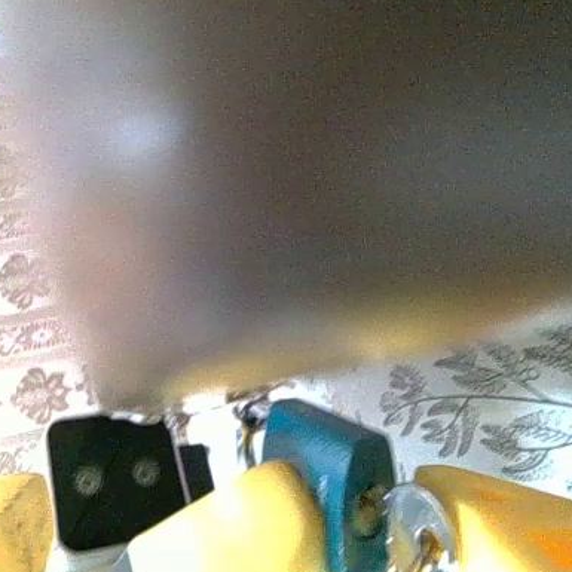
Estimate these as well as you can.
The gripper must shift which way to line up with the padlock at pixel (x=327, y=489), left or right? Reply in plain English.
Hmm, right.
